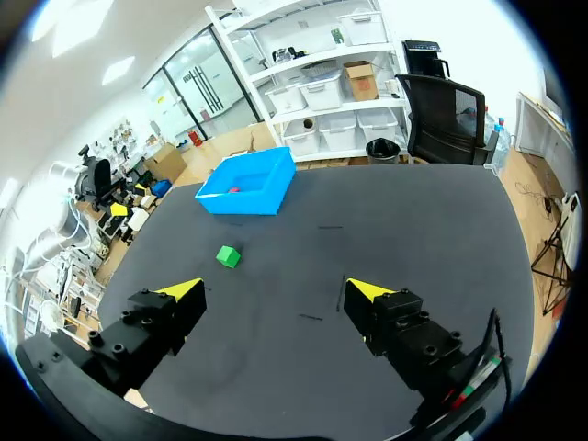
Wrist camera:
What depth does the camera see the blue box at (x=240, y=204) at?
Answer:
Maybe 42.6 cm.
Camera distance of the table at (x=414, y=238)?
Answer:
It's 25.7 cm away.
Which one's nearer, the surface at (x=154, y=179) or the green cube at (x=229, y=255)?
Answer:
Pretty sure it's the green cube at (x=229, y=255).
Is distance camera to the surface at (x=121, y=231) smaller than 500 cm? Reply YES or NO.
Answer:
YES.
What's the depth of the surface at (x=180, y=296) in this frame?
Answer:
It's about 7.4 cm away.
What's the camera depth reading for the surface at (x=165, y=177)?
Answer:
286.5 cm.
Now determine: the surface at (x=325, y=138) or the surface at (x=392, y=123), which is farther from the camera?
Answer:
Looks like the surface at (x=325, y=138).
